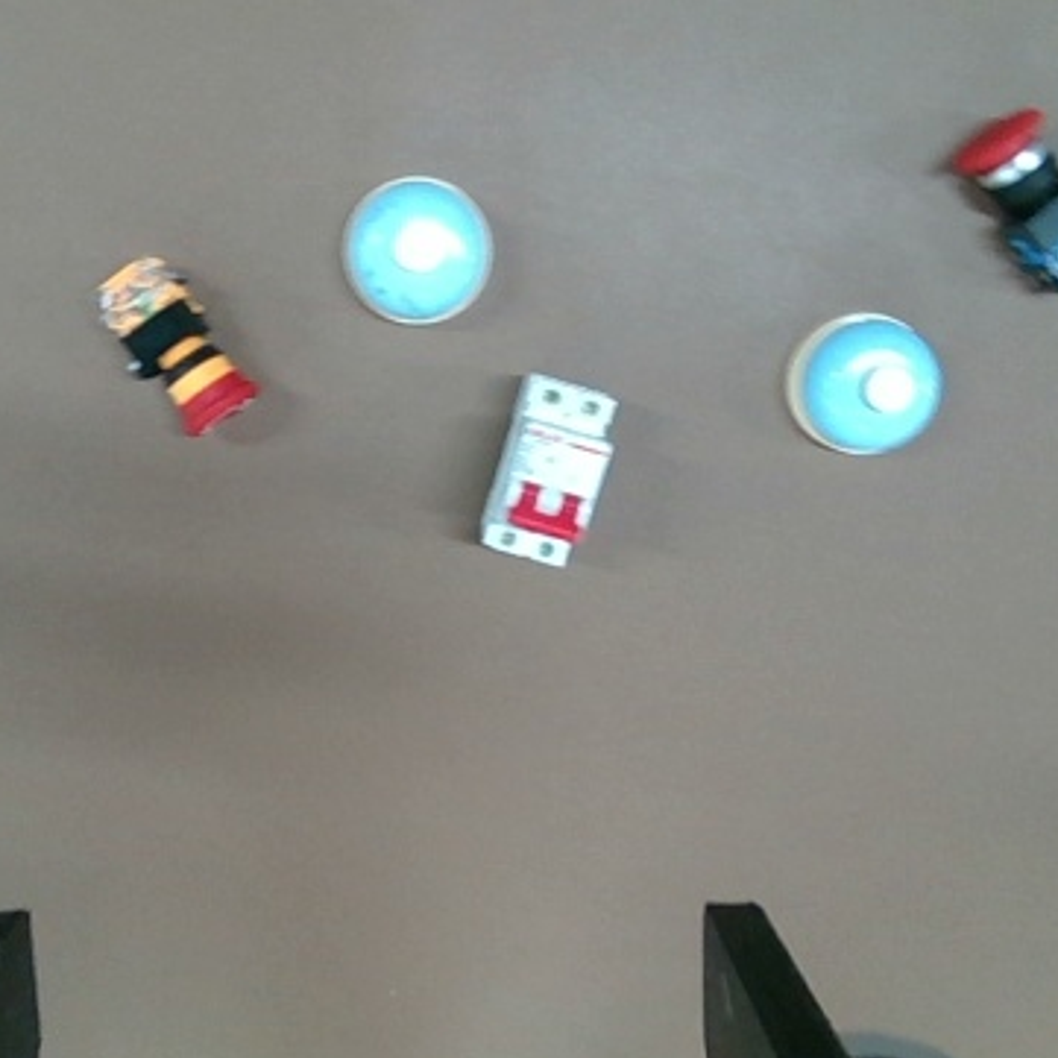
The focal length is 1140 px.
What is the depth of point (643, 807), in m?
0.56
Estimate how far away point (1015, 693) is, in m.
0.55
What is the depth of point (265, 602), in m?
0.54
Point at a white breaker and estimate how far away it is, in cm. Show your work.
Location: (558, 452)
Edges: (526, 555), (576, 384)
Span in the image = √((576 - 526)² + (555 - 384)²) = 178 px
Actual span ≈ 7.7 cm
Depth = focal length · actual span / span in the image = 1140 · 7.7 / 178 = 49.3 cm
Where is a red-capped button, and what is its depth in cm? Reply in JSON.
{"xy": [1006, 136], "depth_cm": 47.9}
